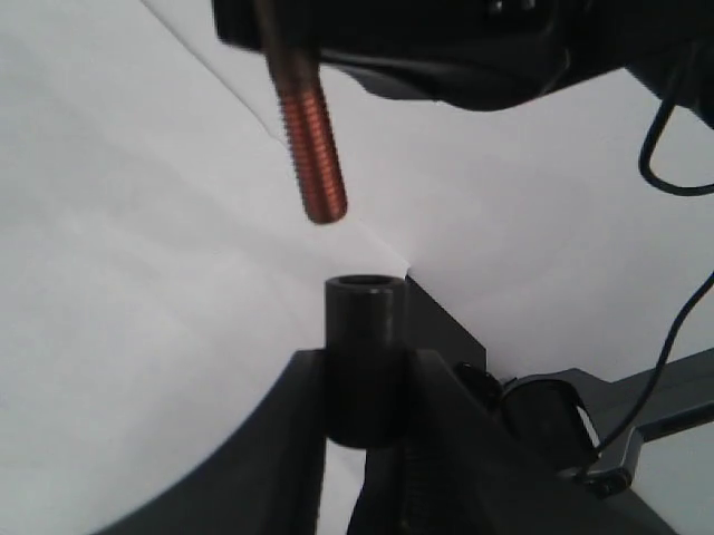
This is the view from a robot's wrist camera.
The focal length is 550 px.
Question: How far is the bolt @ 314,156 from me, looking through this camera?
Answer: 10.6 centimetres.

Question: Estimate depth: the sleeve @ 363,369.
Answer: 10.8 centimetres.

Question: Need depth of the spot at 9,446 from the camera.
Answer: 28.9 centimetres.

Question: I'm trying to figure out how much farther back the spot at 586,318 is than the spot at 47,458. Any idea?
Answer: 39.6 centimetres.

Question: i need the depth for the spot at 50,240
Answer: 38.5 centimetres.

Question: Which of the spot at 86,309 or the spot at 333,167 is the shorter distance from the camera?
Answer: The spot at 333,167.

